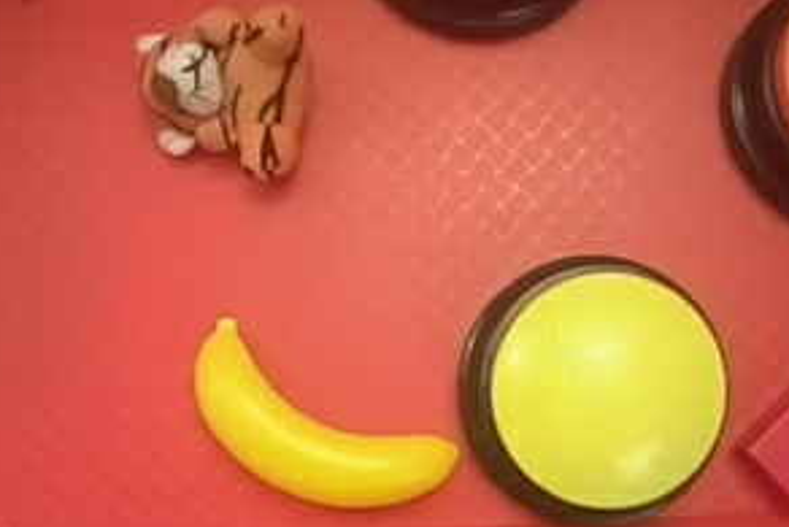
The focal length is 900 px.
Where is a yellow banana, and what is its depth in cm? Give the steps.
Pixel: (309, 436)
Opposite edges: (196, 372), (420, 496)
Size in the image = √((420 - 196)² + (496 - 372)²) = 256 px
Physical size ≈ 8.0 cm
Distance from the camera = focal length × physical size / size in the image = 900 × 8.0 / 256 = 28.1 cm
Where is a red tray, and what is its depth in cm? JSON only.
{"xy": [44, 447], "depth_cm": 28.9}
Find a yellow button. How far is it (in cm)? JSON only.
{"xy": [601, 390], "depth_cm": 26.0}
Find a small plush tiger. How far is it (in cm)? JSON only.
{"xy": [233, 85], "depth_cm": 26.9}
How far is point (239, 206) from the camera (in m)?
0.293
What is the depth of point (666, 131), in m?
0.293
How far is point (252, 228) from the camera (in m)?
0.293
